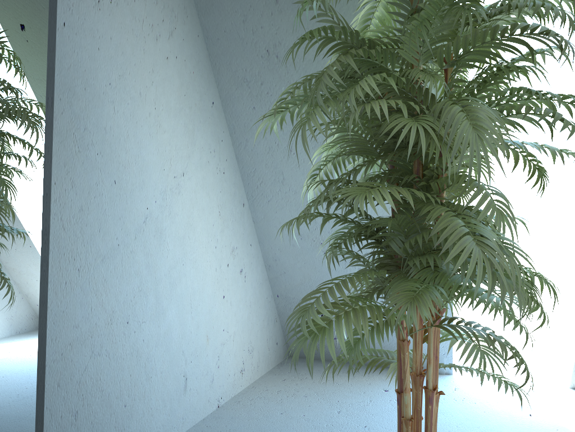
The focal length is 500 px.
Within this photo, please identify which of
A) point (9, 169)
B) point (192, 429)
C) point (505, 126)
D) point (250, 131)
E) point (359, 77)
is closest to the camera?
point (505, 126)

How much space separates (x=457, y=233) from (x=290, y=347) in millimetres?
468

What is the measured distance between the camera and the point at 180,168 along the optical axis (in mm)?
2173

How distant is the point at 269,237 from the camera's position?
2964mm

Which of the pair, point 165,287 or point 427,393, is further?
point 165,287

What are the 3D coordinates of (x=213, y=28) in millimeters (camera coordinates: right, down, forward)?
(-342, -867, 2305)

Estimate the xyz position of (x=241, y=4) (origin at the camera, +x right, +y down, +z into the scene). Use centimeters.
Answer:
(-20, -94, 220)

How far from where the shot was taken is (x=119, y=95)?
5.84 feet

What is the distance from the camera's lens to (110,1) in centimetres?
173

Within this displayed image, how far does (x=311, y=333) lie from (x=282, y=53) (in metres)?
1.51

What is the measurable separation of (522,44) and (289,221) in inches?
32.3

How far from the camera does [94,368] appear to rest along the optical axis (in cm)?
168

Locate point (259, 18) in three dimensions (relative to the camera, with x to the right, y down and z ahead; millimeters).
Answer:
(-124, -877, 2219)

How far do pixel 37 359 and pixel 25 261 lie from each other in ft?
0.98

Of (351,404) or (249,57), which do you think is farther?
(351,404)

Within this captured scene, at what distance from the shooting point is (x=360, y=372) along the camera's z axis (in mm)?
3218

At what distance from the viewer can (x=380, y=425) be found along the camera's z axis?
93.2 inches

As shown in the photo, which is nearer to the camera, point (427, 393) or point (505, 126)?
point (505, 126)

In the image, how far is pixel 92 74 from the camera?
5.42 ft

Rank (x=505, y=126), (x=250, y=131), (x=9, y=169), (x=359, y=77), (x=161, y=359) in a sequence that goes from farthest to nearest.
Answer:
1. (x=250, y=131)
2. (x=161, y=359)
3. (x=359, y=77)
4. (x=9, y=169)
5. (x=505, y=126)

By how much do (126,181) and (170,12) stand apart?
0.77 metres

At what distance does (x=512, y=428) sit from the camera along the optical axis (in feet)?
7.75

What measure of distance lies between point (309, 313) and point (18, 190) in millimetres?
895
